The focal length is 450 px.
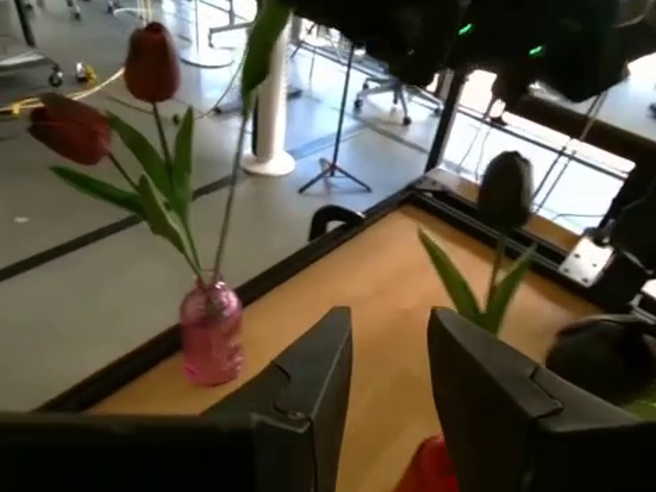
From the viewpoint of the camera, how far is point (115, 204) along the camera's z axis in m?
0.34

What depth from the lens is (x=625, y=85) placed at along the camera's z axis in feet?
3.70

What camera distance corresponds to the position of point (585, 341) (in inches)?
21.04

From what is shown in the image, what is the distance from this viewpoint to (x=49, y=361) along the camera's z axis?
144.2cm

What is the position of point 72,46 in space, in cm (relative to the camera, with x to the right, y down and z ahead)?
(-189.9, -148.1, 344.3)

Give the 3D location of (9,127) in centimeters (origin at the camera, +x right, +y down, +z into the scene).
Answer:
(-170.9, -63.4, 249.5)

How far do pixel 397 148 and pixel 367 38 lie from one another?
9.038 feet

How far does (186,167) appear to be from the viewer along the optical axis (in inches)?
13.29

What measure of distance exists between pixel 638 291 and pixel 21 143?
9.047ft

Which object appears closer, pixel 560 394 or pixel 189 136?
pixel 560 394

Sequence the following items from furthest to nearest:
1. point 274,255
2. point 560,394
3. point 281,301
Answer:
point 274,255
point 281,301
point 560,394

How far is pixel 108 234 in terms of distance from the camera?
1.94 meters

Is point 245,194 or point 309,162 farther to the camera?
point 309,162

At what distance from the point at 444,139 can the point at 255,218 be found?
1099mm

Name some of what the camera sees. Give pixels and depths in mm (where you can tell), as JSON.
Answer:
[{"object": "stem", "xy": [231, 196]}, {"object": "pink vase", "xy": [211, 331], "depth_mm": 440}]

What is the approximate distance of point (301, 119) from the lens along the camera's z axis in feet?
10.14

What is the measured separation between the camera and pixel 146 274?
1790 millimetres

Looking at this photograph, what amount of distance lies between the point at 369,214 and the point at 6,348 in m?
1.35
